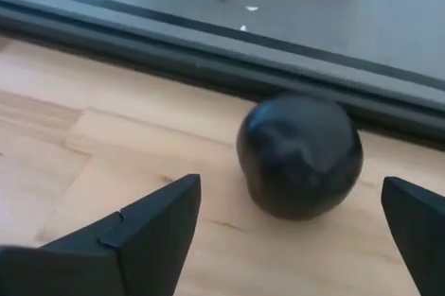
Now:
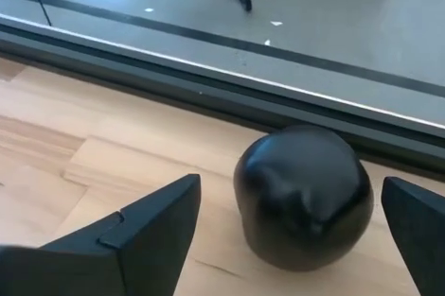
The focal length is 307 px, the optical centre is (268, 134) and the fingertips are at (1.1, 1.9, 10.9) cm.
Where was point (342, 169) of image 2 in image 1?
[337, 129]
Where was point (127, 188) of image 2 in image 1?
[129, 156]
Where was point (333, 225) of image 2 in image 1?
[331, 177]
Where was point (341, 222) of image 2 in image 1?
[337, 175]
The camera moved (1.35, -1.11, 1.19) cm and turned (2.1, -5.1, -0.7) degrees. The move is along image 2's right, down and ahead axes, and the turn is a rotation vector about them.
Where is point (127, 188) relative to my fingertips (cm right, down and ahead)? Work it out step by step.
Same point in image 1: (129, 156)
Lens distortion: small
Corrected for the turn = (129, 156) rotated by (-2.1, 5.1, 0.7) degrees = (160, 165)
Shift in x = 160 - 127 = 33 px
Pixels from centre = 160 - 268 = -108 px
Depth = (focal length × move right - pixels from centre × move ahead) / shift = (307 × 1.35 - (-108) × 1.19) / 33 = (414.45 - (-128.52)) / 33 = 542.97 / 33 = 16.5 cm
Right of the camera = (x - centre x) × depth / focal length = (127 - 268) × 16.5 / 307 = -7.6 cm
Down from the camera = (y - centre y) × depth / focal length = (188 - 134) × 16.5 / 307 = 2.9 cm
Offset = (right, down, depth) - fingertips = (-7.6, 2.9, 16.5) - (1.1, 1.9, 10.9) = (-8.7, 1.0, 5.6) cm
If I closed now, would that point be between the fingertips? no
